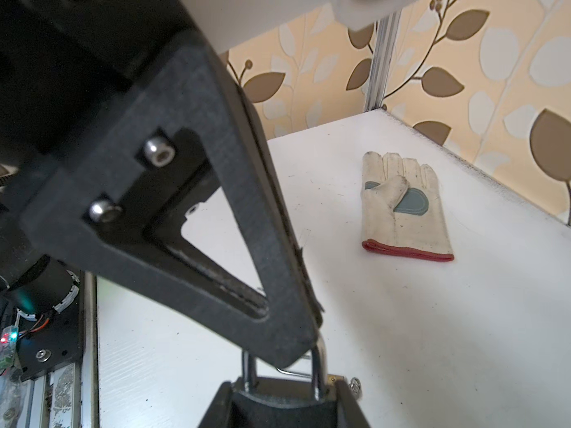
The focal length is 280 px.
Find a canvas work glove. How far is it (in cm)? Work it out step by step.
Location: (405, 230)
Endpoints: (362, 206), (441, 206)
Apparent span = 441 - 362 = 79 px
Real span: about 13.6 cm
Depth = focal length * real span / apparent span = 280 * 13.6 / 79 = 48.2 cm
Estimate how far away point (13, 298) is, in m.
0.315
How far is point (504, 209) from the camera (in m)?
0.483
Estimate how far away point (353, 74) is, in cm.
73.2
